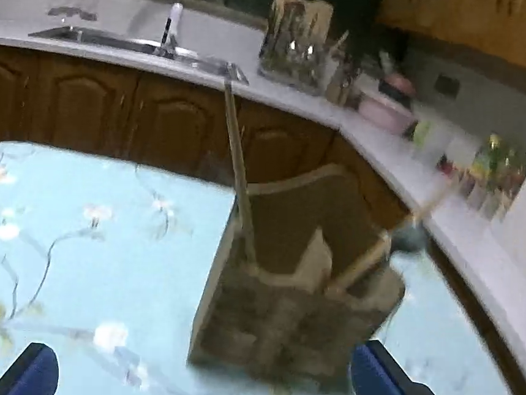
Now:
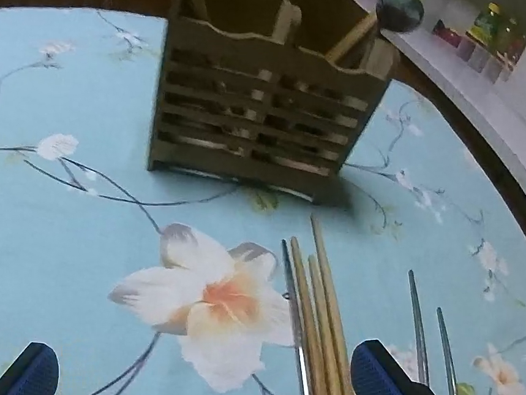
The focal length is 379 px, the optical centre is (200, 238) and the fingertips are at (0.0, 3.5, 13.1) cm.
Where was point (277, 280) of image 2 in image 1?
out of view
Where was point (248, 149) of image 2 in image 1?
[272, 358]
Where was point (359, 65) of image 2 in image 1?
[370, 291]
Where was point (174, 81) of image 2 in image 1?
[220, 308]
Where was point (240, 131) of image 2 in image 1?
[268, 346]
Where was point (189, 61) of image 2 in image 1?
[236, 294]
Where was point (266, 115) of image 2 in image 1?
[290, 336]
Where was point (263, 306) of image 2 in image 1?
out of view
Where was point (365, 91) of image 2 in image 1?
[373, 318]
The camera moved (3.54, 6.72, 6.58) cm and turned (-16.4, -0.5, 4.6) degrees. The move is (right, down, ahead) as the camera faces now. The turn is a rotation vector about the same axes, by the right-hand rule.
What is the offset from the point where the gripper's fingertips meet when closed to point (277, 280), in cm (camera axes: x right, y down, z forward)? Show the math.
Same point in image 1: out of view, so can't triangulate
Estimated depth ≈ 23.4 cm
Right of the camera = (x − centre x) × depth ÷ focal length = (277 − 200) × 23.4 ÷ 379 = 4.8 cm
Down from the camera = (y − centre y) × depth ÷ focal length = (280 − 238) × 23.4 ÷ 379 = 2.6 cm
Offset = (right, down, depth) − fingertips = (4.8, 2.6, 23.4) − (0.0, 3.5, 13.1) = (4.8, -0.9, 10.3) cm
Would the fingertips close on that exact spot? no
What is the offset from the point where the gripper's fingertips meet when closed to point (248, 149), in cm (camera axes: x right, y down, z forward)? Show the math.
Same point in image 1: (272, 358)
Lens distortion: too large to triangulate
Estimated depth ≈ 25.8 cm
Right of the camera ≈ 3.4 cm
Down from the camera ≈ -6.2 cm
Offset = (right, down, depth) − fingertips = (3.4, -6.2, 25.8) − (0.0, 3.5, 13.1) = (3.4, -9.7, 12.7) cm
Would the fingertips close on that exact spot? no
